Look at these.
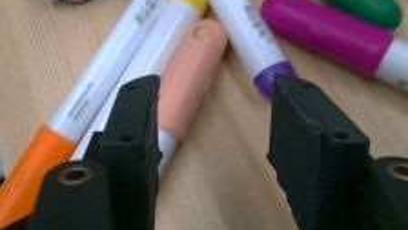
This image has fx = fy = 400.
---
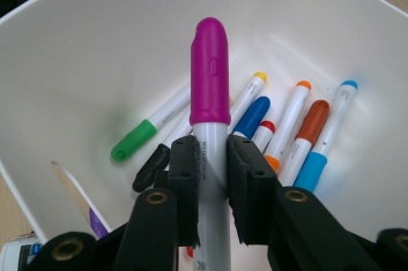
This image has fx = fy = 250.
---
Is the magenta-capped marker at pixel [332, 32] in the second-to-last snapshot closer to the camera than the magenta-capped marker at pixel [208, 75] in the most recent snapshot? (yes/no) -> No.
